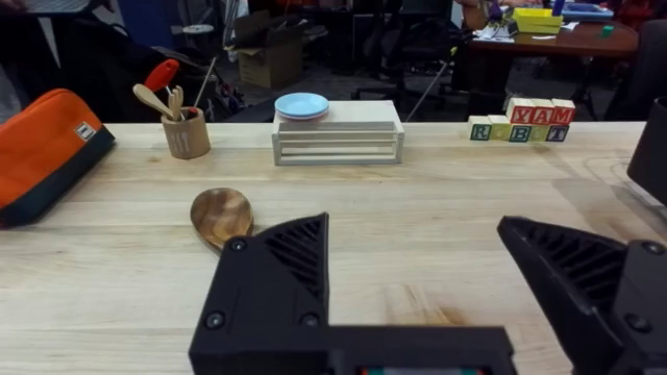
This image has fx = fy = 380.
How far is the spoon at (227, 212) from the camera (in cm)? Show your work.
Actual span ≈ 6.6 cm
Edge pixels: (195, 229), (248, 202)
Apparent span = √((248 − 195)² + (229 − 202)²) = 59 px
Distance = focal length × actual span / apparent span = 380 × 6.6 / 59 = 42.5 cm
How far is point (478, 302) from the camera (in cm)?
35.6
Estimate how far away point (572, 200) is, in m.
0.485
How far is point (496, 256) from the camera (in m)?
0.404
